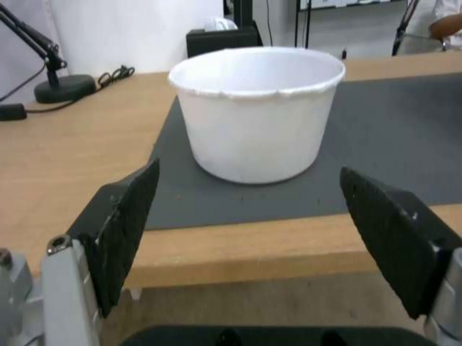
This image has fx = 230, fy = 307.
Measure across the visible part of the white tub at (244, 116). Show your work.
Physical size ≈ 17.6 cm
Edges: (184, 120), (329, 111)
Size in pixels = √((329 - 184)² + (120 - 111)²) = 145 px
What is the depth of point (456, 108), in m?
0.433
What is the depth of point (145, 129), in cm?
45.0
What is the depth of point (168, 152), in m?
0.367
